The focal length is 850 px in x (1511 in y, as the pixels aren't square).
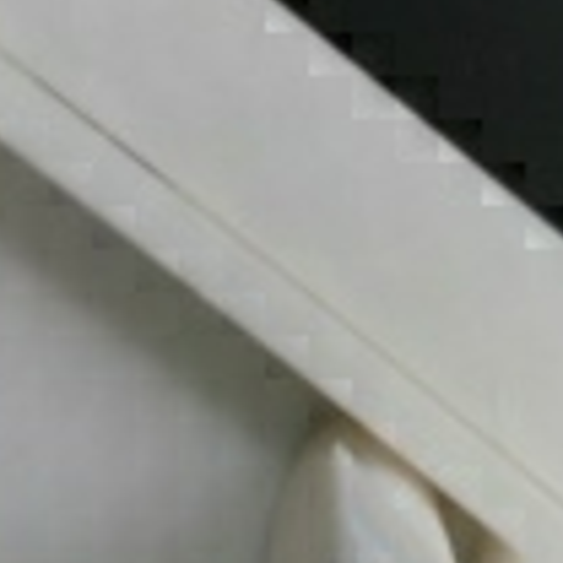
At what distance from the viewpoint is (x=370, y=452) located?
0.435 feet

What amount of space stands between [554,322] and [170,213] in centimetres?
5.7

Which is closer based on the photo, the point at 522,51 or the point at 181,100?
the point at 181,100

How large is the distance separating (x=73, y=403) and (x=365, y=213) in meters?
0.060

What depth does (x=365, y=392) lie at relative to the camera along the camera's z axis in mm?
126

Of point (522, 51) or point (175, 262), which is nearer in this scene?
point (175, 262)

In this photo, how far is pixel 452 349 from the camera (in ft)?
0.410

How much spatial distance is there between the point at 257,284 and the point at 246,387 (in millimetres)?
29

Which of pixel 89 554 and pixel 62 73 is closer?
pixel 62 73

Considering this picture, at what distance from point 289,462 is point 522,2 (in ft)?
0.203

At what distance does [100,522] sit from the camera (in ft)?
0.510

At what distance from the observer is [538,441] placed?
0.411ft

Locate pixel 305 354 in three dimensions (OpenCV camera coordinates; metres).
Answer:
(0.004, 0.006, 0.126)

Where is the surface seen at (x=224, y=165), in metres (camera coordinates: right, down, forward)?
(-0.008, -0.009, 0.125)

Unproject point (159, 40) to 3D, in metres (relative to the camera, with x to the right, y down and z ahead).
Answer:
(-0.017, -0.019, 0.125)

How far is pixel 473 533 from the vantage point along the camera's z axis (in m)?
0.133

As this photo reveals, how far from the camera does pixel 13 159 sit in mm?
152

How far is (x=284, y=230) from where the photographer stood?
0.410 feet

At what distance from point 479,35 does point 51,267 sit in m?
0.078

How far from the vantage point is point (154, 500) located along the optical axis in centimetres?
15.5

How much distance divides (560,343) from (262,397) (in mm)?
53
